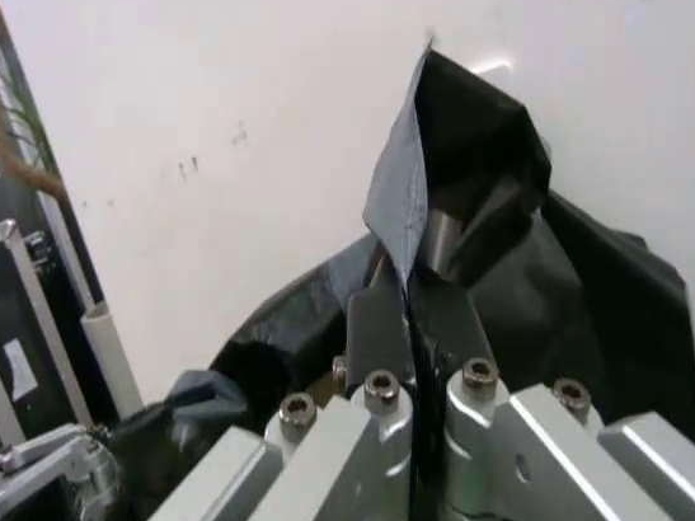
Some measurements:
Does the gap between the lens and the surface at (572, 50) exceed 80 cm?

no

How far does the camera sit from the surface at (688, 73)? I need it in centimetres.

33.5

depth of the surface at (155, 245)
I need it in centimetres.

69.4

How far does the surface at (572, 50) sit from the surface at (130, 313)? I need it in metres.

0.765

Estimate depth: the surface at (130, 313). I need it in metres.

0.776

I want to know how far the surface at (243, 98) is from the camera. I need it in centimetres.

54.6

